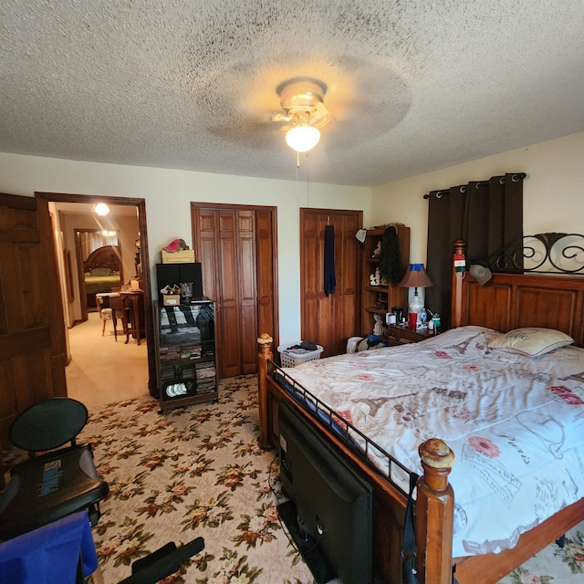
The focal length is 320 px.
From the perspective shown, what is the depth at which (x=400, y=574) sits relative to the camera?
1270mm

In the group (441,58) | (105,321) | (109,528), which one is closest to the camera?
(441,58)

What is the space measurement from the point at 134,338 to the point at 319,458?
557 cm

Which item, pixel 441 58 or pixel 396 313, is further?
pixel 396 313

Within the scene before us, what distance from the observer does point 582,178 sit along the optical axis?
8.37 ft

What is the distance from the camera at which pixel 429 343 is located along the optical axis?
10.1ft

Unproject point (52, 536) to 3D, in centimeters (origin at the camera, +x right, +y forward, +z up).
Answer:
(-70, 94, -72)

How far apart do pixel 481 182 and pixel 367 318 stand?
229cm

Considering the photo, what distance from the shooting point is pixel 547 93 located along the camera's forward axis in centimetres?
192

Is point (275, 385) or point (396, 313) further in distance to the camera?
point (396, 313)

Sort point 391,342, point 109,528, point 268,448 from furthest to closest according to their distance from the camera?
point 391,342 → point 268,448 → point 109,528

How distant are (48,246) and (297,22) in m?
3.11

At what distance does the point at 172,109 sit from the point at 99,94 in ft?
1.32

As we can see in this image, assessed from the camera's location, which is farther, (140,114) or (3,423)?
(3,423)

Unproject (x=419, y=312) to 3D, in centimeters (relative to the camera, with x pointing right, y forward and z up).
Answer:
(150, 374, -24)

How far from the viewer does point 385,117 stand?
2201mm

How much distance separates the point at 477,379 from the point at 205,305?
99.6 inches

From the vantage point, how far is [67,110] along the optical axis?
204cm

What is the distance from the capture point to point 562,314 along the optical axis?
2.58 m

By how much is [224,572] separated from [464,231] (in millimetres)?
3476

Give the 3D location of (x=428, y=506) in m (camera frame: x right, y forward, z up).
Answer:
(0.45, 1.04, -0.70)

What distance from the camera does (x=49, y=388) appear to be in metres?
3.01

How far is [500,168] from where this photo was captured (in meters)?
3.09
